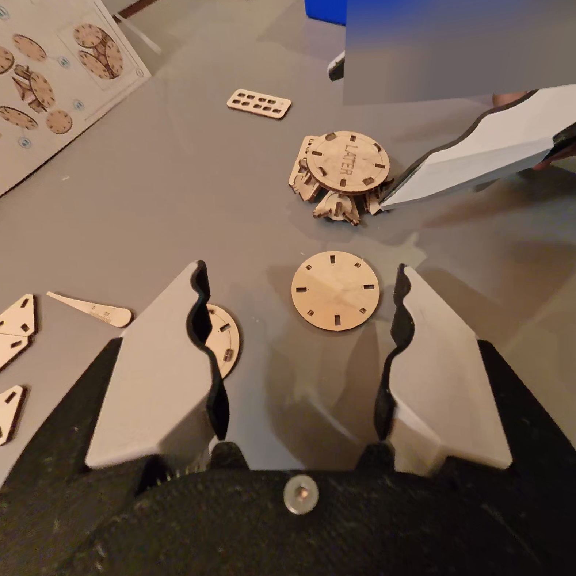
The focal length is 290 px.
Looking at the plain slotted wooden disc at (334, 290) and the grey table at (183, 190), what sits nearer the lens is the plain slotted wooden disc.
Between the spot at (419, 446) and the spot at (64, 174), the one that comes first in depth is the spot at (419, 446).
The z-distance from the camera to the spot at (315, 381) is 6.3 in.
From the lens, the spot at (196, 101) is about 10.9 in away.
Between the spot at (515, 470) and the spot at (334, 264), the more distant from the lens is the spot at (334, 264).
